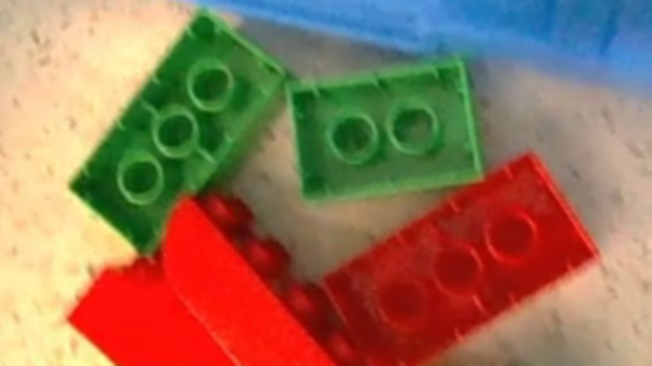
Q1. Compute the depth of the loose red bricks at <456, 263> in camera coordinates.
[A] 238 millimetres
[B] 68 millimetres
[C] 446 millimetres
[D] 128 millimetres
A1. A

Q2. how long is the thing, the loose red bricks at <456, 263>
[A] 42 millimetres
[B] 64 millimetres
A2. B

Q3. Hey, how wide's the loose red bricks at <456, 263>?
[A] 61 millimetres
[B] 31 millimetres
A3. B

